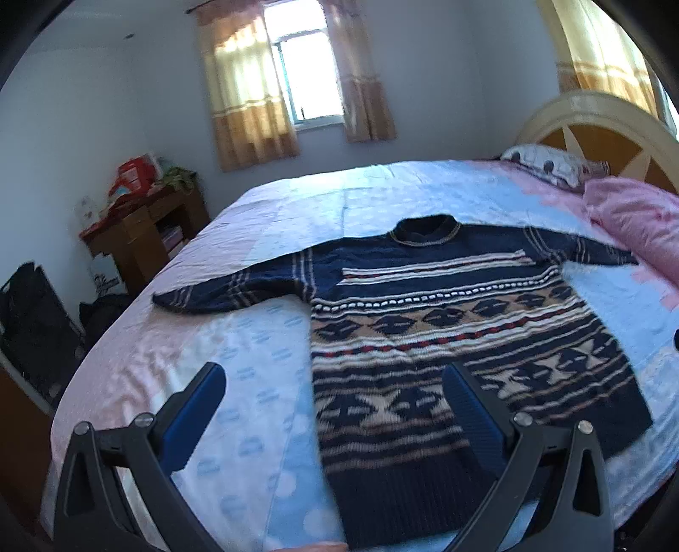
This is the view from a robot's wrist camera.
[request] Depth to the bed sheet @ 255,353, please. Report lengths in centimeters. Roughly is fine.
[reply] 34 cm.
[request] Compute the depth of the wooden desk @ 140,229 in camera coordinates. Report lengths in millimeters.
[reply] 1396 mm.
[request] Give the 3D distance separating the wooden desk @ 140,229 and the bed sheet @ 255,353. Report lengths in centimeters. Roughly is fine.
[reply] 168 cm.
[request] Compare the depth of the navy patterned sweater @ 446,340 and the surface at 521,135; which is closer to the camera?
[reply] The navy patterned sweater @ 446,340.
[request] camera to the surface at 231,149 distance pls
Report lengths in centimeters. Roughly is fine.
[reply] 191 cm.
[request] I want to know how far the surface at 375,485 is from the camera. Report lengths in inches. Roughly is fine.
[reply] 7 in.
